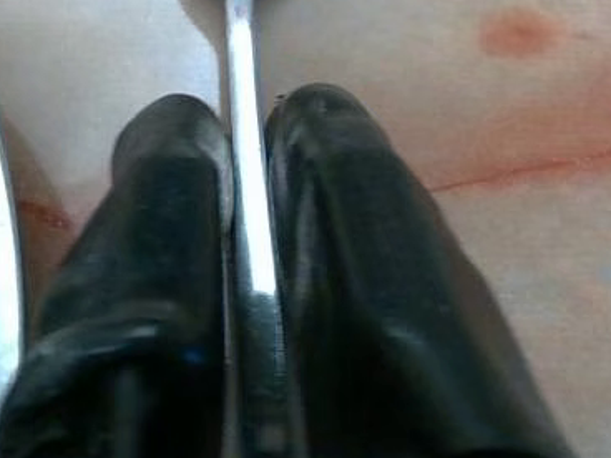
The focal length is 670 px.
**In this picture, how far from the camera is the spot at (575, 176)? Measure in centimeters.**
About 11.1 cm from the camera.

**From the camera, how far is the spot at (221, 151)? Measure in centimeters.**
The spot at (221, 151) sits about 9.2 cm away.

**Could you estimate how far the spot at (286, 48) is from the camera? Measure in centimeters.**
Close to 10.9 cm.

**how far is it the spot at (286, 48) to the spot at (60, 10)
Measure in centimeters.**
Best guess: 3.9 cm.

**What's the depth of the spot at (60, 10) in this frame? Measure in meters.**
Depth: 0.107 m.

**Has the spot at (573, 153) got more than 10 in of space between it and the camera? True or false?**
false

